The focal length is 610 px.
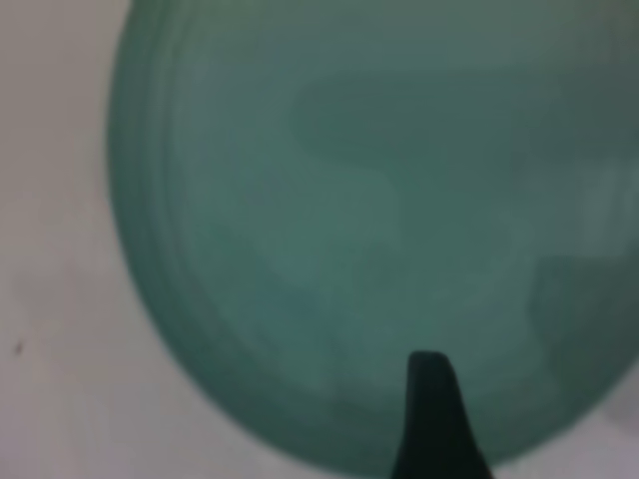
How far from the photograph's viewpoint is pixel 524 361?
20.0 cm

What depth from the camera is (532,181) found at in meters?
0.195

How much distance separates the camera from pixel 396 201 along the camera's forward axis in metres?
0.221

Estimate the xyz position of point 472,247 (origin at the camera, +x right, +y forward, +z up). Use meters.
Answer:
(0.053, 0.204, -0.001)

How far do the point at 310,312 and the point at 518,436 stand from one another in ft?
0.287

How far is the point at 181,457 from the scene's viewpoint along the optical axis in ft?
0.977

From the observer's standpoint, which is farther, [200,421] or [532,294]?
[200,421]

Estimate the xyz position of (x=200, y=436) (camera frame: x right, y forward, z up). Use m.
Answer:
(-0.054, 0.289, -0.091)

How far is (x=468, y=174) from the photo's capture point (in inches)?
7.98

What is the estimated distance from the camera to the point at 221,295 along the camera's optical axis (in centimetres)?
26.6

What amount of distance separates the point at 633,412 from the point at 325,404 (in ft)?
0.360

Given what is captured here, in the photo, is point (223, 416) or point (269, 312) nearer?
point (269, 312)

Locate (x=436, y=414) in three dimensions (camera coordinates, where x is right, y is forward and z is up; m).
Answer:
(0.020, 0.098, -0.027)

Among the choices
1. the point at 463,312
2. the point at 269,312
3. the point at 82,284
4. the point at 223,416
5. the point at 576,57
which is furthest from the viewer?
the point at 82,284

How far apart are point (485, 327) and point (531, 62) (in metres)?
0.086

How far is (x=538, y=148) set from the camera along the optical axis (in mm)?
193

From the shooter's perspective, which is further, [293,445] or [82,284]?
[82,284]

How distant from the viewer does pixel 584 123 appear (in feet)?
0.609

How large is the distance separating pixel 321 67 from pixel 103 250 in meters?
0.155

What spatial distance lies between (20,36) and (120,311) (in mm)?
158

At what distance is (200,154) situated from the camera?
0.262m

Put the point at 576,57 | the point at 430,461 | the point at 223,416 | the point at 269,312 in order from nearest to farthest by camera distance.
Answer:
the point at 430,461 → the point at 576,57 → the point at 269,312 → the point at 223,416

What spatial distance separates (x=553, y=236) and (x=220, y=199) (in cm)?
13.4
